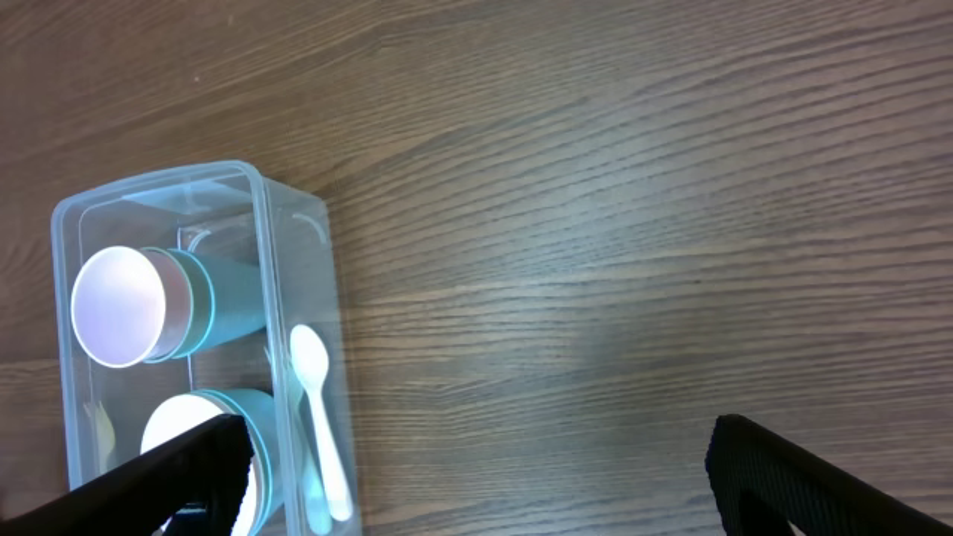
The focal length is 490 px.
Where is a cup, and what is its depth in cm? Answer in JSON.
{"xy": [130, 300], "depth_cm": 29.6}
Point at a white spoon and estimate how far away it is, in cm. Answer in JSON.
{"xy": [308, 352], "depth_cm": 37.5}
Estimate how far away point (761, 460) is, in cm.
7.8
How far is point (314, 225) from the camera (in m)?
0.382
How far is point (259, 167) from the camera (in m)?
0.422
